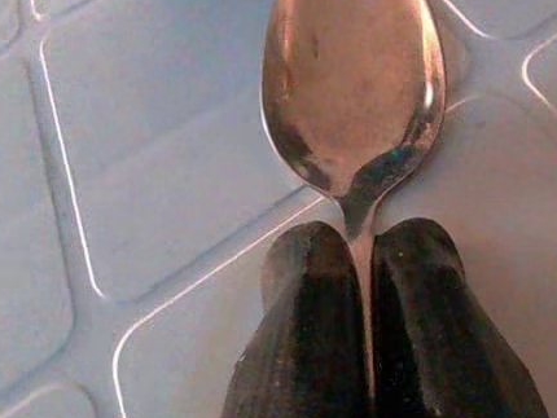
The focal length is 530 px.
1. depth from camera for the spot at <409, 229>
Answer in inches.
I'd say 3.5 inches.
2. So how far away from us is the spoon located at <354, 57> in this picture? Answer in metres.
Around 0.116 metres.
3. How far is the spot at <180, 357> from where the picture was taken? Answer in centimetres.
Somewhere near 10.6 centimetres.
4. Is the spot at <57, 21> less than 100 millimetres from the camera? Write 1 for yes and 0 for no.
0
